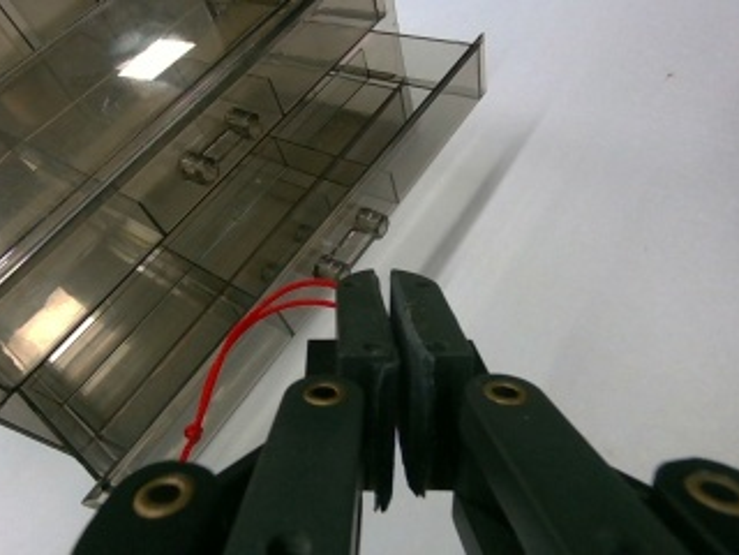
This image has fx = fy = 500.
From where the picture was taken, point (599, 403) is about 189 millimeters away.
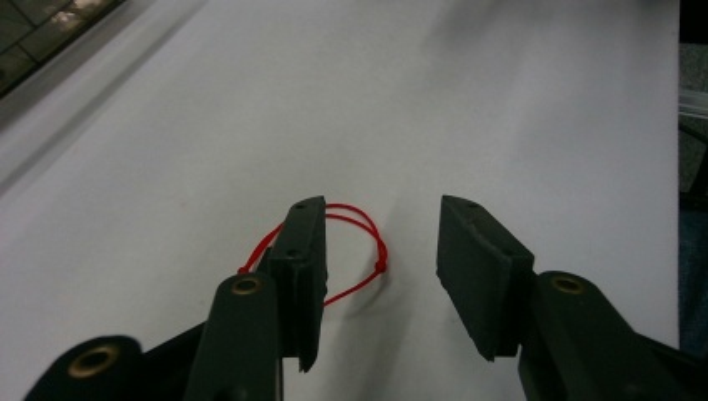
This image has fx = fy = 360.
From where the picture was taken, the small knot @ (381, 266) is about 137 millimeters away.
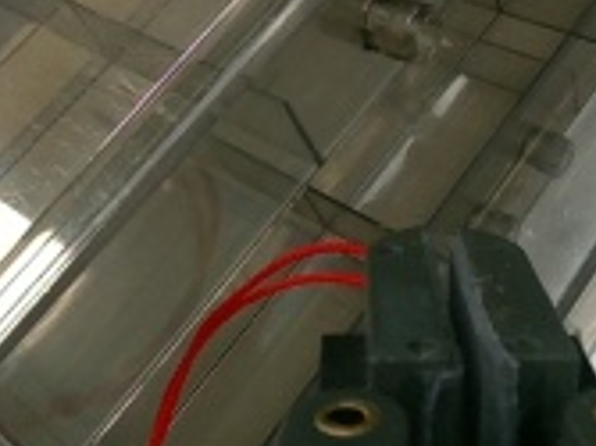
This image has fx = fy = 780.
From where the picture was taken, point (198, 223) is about 126 millimeters away.
